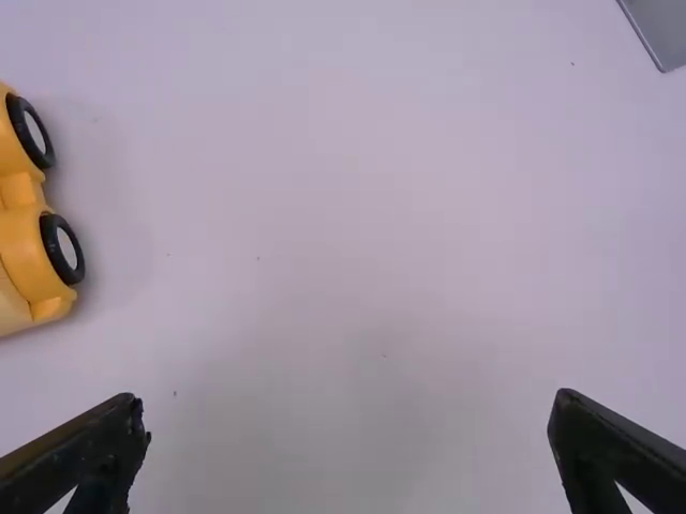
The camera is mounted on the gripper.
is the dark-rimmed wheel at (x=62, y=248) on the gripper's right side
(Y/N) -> N.
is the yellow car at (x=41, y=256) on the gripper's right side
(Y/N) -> N.
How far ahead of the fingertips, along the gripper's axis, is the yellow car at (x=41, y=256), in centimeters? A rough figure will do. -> ~5 centimeters.
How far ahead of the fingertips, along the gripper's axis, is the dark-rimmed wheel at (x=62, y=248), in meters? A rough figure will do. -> ~0.06 meters.
